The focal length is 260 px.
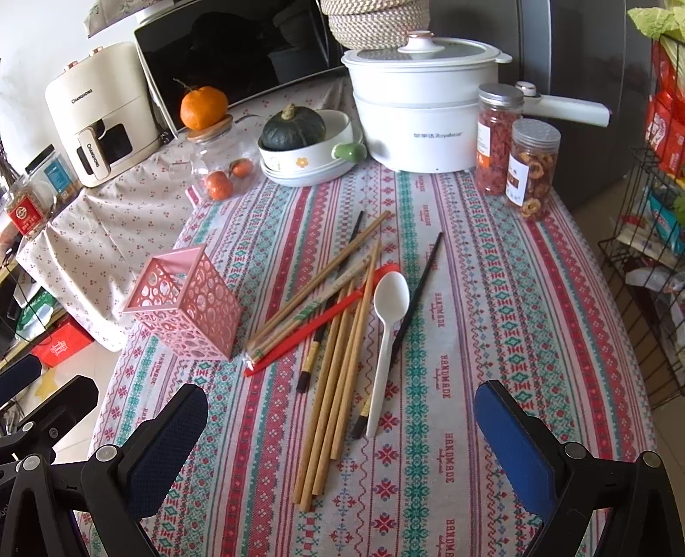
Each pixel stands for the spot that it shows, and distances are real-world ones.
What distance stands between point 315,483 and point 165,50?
676mm

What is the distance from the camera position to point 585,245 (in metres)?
0.307

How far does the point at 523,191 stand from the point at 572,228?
0.093 metres

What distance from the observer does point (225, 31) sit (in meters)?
0.411

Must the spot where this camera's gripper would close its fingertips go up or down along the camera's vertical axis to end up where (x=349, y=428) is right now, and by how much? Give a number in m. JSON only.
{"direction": "down", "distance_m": 0.080}

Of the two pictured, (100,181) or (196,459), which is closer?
(196,459)

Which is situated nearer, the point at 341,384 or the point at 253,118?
the point at 341,384

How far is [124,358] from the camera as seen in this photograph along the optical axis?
335 mm

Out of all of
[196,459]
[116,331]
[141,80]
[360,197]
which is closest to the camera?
[196,459]

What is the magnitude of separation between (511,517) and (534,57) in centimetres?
67.6

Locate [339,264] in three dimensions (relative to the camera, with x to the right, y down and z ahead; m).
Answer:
(-0.005, -0.028, 0.359)

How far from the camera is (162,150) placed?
0.562 m

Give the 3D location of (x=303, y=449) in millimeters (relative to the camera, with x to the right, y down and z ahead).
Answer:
(-33, 131, 235)

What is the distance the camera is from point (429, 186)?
0.427m

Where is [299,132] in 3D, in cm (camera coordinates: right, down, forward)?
(-6.6, -22.9, 42.3)

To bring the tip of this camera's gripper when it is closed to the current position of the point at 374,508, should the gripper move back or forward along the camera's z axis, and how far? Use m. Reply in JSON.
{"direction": "forward", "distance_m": 0.068}

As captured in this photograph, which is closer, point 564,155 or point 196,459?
point 196,459

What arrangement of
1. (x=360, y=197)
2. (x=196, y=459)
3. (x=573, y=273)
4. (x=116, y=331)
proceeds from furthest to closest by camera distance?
(x=116, y=331), (x=360, y=197), (x=573, y=273), (x=196, y=459)

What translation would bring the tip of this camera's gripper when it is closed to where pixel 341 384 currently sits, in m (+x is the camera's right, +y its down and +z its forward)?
(-0.003, 0.047, 0.136)

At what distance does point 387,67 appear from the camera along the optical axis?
12.44 inches

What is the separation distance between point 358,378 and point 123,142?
2.171 feet

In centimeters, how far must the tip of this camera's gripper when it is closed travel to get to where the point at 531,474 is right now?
8.4

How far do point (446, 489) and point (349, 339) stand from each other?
16.0cm

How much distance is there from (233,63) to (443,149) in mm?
432

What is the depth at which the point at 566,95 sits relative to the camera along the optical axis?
1.381 feet

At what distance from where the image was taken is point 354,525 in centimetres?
19.0

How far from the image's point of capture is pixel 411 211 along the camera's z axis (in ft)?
1.311
